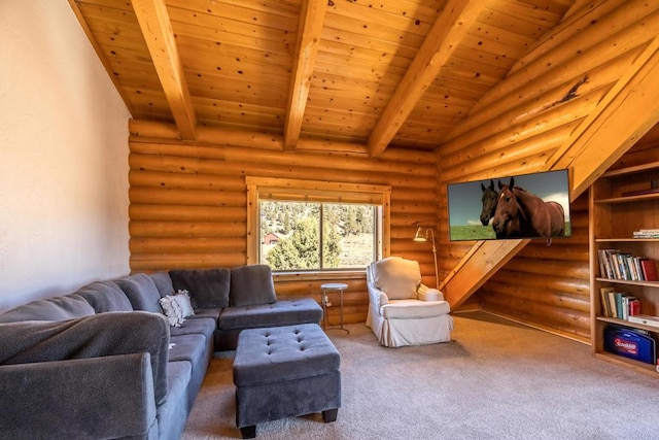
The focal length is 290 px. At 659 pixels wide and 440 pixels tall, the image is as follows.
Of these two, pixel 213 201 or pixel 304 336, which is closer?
pixel 304 336

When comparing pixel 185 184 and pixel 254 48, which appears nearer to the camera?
pixel 254 48

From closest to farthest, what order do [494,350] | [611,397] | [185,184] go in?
[611,397]
[494,350]
[185,184]

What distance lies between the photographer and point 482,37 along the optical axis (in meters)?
3.17

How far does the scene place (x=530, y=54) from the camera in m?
3.33

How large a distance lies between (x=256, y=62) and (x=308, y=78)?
676mm

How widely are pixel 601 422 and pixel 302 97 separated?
3.73 metres

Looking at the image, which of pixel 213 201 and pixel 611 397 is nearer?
pixel 611 397

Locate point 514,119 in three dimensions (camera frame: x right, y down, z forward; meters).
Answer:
(2.25, -1.23, 3.48)

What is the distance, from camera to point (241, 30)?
9.49ft

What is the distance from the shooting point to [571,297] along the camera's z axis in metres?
3.46

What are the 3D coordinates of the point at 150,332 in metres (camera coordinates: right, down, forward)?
(-0.79, 0.50, 1.27)

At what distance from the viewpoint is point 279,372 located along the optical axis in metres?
1.85

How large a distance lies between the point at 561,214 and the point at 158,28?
4.06m

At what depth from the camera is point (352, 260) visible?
179 inches

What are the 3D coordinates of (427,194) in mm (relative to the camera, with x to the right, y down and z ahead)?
(1661, -435, 4828)

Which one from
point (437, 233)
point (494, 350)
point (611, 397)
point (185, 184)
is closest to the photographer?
point (611, 397)

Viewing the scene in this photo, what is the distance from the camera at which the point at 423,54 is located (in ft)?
9.98

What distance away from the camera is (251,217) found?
4004 millimetres

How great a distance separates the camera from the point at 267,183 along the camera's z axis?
13.3 ft

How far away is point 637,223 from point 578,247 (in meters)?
0.59

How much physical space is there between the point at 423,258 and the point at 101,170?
4.51 meters

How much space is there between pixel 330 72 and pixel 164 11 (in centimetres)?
171
